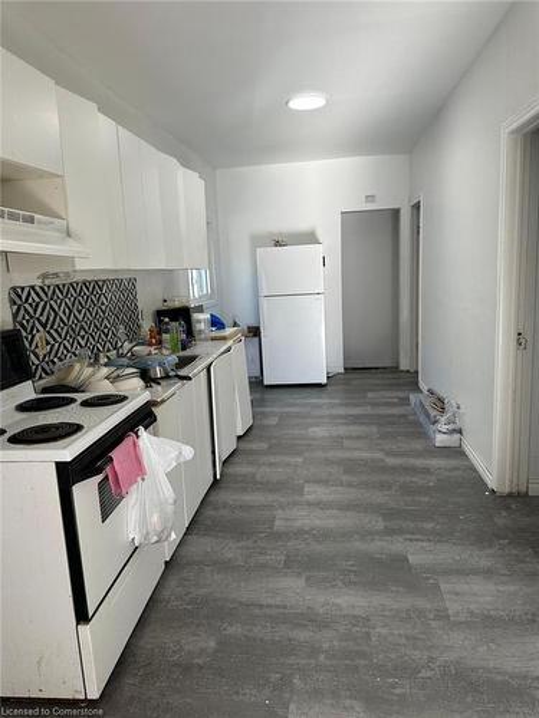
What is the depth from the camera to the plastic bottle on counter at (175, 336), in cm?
346.5
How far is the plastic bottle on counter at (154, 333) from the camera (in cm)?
348.4
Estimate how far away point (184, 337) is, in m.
3.71
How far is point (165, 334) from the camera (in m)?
3.61
